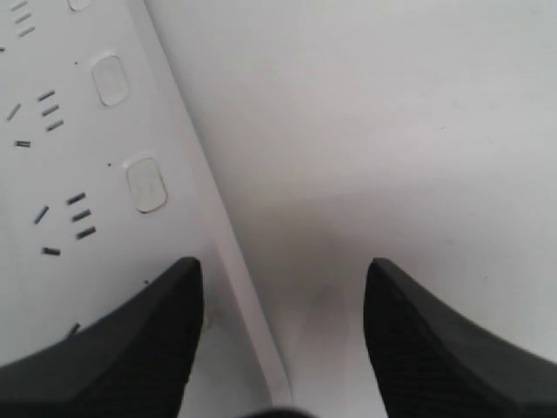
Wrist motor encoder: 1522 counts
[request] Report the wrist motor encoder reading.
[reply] 1522 counts
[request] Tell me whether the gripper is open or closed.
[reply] The gripper is open.
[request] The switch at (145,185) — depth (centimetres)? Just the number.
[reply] 14.2
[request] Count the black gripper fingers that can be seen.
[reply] Two fingers.
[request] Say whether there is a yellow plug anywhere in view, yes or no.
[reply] No, there isn't.
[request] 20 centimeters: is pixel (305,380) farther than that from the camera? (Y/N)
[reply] N.
